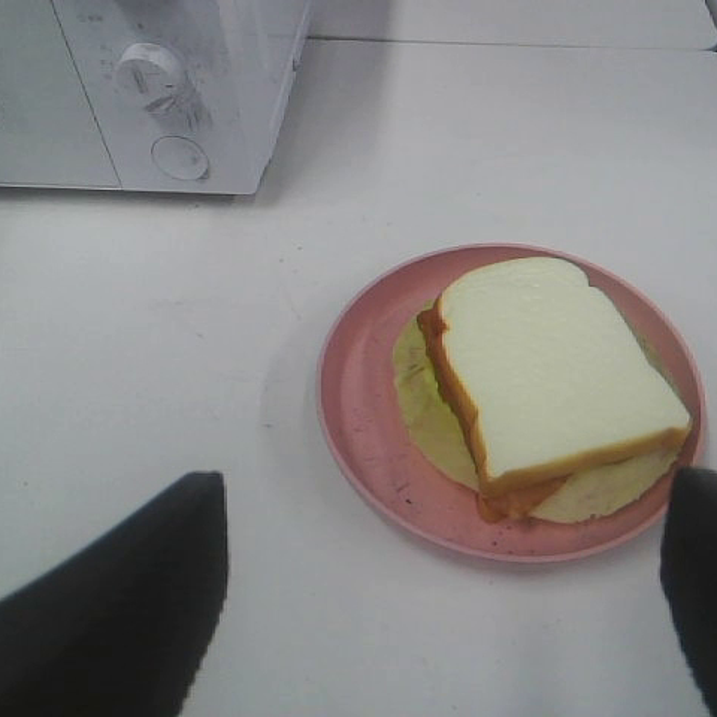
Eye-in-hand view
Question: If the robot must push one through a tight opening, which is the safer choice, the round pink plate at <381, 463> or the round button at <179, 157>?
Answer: the round button

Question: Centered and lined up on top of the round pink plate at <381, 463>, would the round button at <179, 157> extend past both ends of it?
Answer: no

